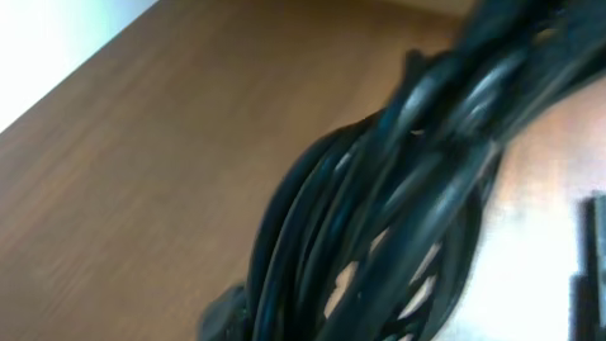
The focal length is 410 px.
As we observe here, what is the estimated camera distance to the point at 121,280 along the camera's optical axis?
0.423m

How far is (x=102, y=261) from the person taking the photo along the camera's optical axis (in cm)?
43.5

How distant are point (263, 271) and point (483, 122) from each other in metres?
0.059

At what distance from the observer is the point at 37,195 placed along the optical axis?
485 millimetres

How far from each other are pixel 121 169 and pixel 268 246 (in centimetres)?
48.7

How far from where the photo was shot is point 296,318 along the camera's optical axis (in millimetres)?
79

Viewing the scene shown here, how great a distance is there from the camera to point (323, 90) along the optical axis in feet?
2.070

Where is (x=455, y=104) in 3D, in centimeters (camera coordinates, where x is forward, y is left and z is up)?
(9.1, -3.3, 1.4)

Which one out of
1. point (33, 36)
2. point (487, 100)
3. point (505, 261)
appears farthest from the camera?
point (33, 36)

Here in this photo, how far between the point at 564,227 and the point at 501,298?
0.137 meters

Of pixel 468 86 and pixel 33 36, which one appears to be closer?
pixel 468 86

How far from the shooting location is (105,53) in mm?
666

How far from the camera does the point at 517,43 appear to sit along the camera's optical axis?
0.310ft

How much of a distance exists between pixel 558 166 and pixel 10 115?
2.458 ft

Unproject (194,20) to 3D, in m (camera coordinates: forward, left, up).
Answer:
(0.737, 0.194, 0.267)

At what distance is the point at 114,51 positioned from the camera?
2.204 ft

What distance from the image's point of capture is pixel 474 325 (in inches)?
16.38

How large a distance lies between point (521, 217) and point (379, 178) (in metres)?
0.490

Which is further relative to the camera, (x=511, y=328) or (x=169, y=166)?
(x=169, y=166)

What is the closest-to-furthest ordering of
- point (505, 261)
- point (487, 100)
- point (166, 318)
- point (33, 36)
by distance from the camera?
point (487, 100) < point (166, 318) < point (505, 261) < point (33, 36)

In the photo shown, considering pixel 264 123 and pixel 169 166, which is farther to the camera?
pixel 264 123

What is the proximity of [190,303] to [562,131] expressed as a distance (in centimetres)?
55.4

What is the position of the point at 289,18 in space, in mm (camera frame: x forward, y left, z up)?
(755, 25, 275)
